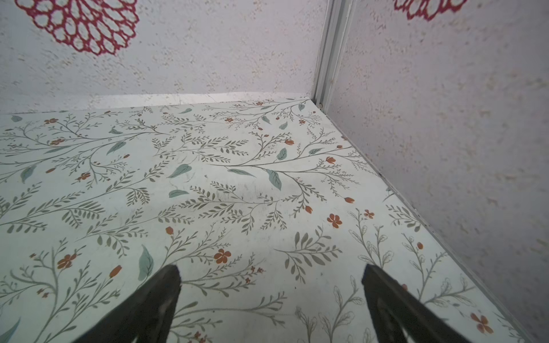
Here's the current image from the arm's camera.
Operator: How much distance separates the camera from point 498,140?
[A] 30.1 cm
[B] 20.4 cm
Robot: [B] 20.4 cm
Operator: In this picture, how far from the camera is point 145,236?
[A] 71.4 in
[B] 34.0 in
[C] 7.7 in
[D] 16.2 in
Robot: [C] 7.7 in
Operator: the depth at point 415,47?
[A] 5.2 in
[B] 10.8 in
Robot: [B] 10.8 in
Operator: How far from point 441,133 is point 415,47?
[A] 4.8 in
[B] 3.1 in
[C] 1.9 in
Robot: [A] 4.8 in
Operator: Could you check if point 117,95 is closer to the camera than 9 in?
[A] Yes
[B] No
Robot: [B] No
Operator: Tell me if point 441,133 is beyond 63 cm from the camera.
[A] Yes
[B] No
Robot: [B] No
